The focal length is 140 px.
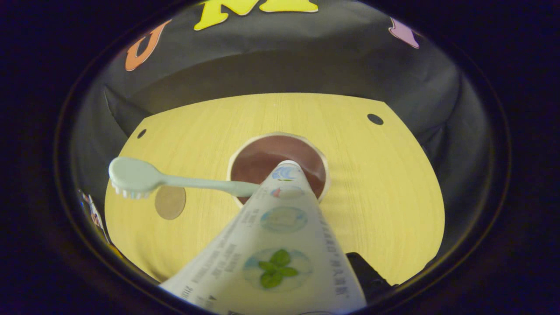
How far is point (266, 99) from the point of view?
36.4 centimetres

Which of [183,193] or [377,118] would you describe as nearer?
[183,193]

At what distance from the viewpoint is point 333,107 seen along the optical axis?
0.331 metres

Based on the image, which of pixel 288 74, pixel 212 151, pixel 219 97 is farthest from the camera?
pixel 219 97

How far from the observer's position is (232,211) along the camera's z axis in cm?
18.1

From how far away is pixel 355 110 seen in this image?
12.72 inches

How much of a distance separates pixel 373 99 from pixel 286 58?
34.5 cm

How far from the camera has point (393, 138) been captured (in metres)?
0.260

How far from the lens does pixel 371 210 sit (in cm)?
17.4

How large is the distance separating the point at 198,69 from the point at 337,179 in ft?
1.702

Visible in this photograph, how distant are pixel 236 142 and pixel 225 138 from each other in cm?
3.4

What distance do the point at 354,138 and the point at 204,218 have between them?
32.4cm

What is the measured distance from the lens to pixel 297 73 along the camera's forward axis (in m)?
0.344

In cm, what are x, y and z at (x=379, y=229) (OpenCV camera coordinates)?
(15.3, 12.1, 15.4)

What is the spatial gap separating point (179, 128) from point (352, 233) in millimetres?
479

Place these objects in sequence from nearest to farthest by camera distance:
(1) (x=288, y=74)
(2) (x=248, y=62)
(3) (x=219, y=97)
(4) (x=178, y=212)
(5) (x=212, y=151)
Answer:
(4) (x=178, y=212) → (5) (x=212, y=151) → (2) (x=248, y=62) → (1) (x=288, y=74) → (3) (x=219, y=97)

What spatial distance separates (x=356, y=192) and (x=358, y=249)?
10.4 centimetres

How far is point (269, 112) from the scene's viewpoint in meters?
0.322

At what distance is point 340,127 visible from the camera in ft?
0.923

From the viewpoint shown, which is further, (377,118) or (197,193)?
(377,118)

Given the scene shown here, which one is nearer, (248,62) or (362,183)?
(362,183)

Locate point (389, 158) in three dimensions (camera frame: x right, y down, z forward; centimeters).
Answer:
(22.6, -0.7, 22.8)

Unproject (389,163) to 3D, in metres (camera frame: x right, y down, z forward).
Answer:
(0.219, 0.005, 0.221)
